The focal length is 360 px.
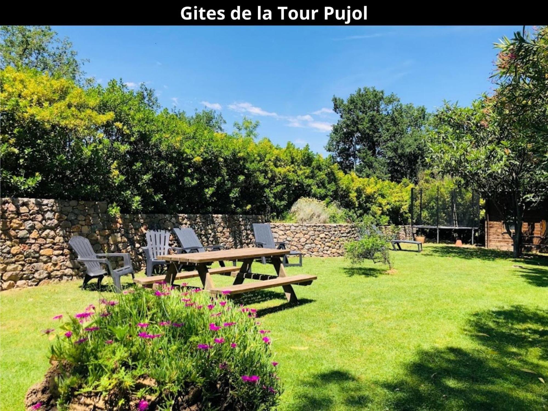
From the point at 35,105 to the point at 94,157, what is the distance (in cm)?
140

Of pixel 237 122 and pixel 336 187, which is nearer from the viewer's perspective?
pixel 336 187

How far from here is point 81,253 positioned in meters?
6.41

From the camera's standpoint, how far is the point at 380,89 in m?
34.6

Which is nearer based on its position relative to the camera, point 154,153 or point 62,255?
point 62,255

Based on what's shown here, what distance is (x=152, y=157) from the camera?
30.7ft

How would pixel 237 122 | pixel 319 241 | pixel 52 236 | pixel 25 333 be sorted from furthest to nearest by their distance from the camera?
pixel 237 122 > pixel 319 241 > pixel 52 236 > pixel 25 333

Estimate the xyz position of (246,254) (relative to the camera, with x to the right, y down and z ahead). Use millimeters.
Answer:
(-415, 733, 5387)

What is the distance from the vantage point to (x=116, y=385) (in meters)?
1.57

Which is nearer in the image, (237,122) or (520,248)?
(520,248)

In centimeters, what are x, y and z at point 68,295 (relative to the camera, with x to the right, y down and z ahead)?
(-337, 147, 587)

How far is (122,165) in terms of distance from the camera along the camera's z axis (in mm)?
8727

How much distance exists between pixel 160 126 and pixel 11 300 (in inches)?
211

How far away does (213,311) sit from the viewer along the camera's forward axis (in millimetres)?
2254

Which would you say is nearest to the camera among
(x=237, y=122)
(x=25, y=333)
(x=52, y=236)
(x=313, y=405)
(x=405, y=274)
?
(x=313, y=405)

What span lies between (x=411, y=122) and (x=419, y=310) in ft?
109

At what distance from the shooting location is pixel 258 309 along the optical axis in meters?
5.18

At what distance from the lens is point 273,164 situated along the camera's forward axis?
1376cm

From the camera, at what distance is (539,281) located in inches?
307

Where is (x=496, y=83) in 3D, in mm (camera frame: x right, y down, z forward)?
(5462, -2998, 8758)

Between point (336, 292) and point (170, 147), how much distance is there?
5.89 m

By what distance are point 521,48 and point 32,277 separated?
8.46 meters

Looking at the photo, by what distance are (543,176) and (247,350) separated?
13104 mm
